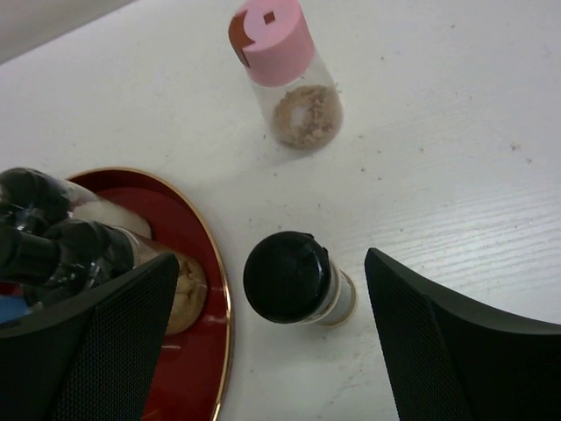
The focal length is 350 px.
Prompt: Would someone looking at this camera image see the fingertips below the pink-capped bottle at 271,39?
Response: Yes.

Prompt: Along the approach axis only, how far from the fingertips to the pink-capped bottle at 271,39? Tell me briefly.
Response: 12.2 cm in the pointing direction.

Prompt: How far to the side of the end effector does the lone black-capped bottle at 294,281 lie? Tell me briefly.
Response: 1.0 cm right or so.

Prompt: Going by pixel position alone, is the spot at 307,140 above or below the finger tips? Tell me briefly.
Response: The spot at 307,140 appears above the finger tips in the picture.

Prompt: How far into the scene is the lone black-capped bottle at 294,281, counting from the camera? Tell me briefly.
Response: It's roughly 14.7 cm from the lens.

